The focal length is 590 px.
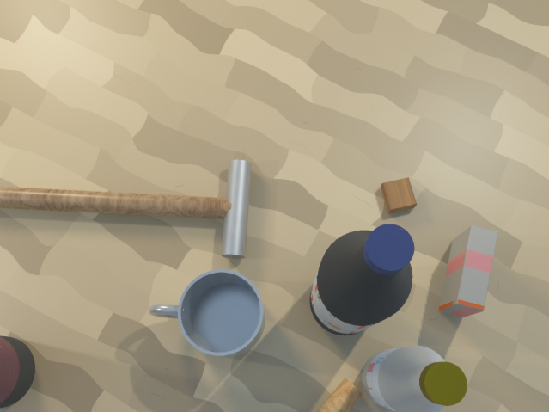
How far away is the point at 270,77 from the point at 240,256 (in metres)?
0.230

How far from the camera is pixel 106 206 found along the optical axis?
0.670m

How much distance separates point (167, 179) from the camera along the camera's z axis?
702 millimetres

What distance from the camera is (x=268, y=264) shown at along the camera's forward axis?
67.3 cm

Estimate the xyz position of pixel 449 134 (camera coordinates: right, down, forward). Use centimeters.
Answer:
(21.0, -8.6, 71.2)

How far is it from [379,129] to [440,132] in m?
0.073

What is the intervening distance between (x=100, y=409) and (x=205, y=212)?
0.240 m

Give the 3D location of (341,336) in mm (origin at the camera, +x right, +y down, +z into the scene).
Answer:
(74, 144, 650)

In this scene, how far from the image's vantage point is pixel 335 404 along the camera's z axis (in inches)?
23.91

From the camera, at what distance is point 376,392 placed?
0.547 m

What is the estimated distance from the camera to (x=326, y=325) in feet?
1.988

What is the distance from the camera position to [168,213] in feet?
2.201

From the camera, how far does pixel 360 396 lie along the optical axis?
0.616 metres

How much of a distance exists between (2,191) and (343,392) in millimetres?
439

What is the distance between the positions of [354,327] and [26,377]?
1.164 ft

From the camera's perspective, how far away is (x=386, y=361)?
0.512 meters

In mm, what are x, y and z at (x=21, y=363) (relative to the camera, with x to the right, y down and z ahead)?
(-263, 164, 615)
